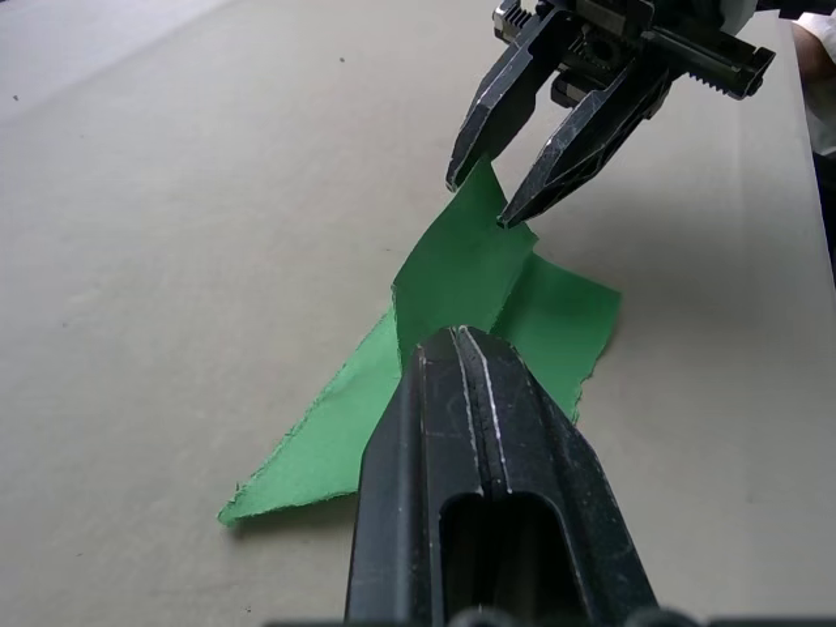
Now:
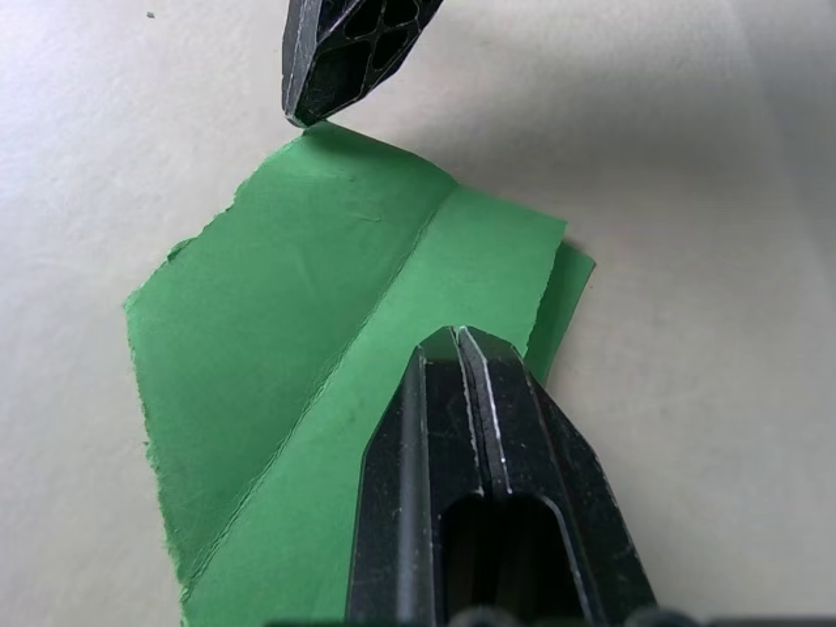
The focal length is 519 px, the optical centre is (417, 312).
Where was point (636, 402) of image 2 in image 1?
[614, 386]
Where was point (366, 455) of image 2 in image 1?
on the gripper
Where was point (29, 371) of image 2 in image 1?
[258, 264]
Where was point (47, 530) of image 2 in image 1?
[266, 353]
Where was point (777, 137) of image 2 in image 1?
[753, 254]
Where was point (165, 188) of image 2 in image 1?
[345, 177]
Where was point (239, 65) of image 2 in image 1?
[400, 107]
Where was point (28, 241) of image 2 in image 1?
[258, 187]
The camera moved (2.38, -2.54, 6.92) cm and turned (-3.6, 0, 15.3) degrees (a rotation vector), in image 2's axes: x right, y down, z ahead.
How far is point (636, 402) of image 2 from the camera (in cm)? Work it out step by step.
Match in image 1: (614, 386)
Lens distortion: small
With the camera's turn undone = (614, 386) rotated by (3.6, 0, -15.3) degrees = (621, 299)
Disparity in y = 299 − 402 = -103 px
Pixels from centre = 299 − 312 = -13 px
Depth = (focal length × move down − pixels from centre × move ahead) ÷ disparity = (519 × (-2.54) − (-13) × 6.92) ÷ (-103) = (-1318.26 − (-89.96)) ÷ (-103) = -1228.3 ÷ (-103) = 11.9 cm
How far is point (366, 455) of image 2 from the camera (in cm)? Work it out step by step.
Match in image 1: it moves with the camera, so can't triangulate
Depth by eye ≈ 6.4 cm
